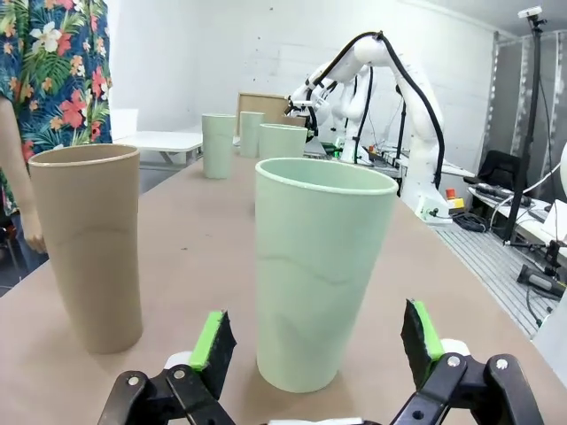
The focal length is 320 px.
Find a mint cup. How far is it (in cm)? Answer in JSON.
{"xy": [323, 270], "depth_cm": 17.7}
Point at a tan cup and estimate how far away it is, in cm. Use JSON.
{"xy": [86, 243], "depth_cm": 18.6}
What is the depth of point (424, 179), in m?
1.040
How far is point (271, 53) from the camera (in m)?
3.409
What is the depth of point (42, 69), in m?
0.494
